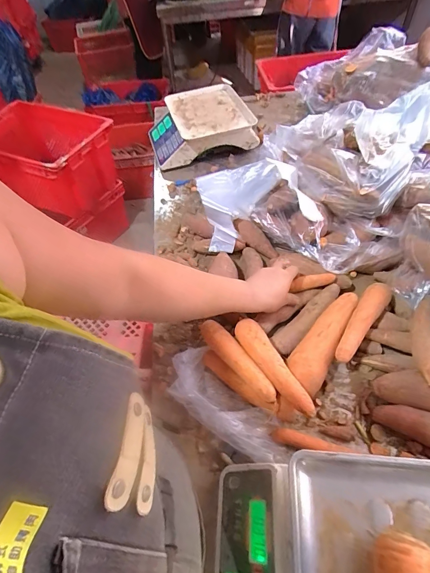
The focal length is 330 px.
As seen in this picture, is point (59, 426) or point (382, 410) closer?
point (59, 426)

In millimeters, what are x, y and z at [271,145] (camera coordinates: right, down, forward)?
(130, -324, 753)

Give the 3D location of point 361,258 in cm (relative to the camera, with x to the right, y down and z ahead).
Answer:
(28.7, -5.4, 64.2)

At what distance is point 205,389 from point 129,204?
1.758m

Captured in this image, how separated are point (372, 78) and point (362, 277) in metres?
0.570

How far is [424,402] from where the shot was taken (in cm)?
48.3

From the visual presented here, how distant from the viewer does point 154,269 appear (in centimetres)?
43.5

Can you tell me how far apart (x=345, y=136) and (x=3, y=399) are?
87.7cm

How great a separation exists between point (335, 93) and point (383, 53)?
0.149 m

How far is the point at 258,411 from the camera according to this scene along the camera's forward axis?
502 mm

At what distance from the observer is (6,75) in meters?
2.114

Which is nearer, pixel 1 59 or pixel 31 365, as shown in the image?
pixel 31 365

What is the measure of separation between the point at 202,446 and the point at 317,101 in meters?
1.115

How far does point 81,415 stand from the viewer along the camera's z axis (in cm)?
19.1

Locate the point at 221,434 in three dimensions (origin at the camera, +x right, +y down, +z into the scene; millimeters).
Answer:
(10, 215, 476)

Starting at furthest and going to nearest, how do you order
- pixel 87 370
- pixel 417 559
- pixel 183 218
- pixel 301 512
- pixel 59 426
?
pixel 183 218 > pixel 301 512 > pixel 417 559 > pixel 87 370 > pixel 59 426

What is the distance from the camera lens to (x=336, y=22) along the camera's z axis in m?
1.939

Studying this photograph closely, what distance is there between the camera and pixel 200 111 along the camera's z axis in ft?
3.177

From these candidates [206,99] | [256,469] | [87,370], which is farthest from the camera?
[206,99]

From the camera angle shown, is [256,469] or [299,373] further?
[299,373]

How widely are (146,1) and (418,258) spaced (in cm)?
251.9

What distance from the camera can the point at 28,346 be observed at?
18.5cm

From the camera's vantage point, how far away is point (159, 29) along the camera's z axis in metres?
2.204
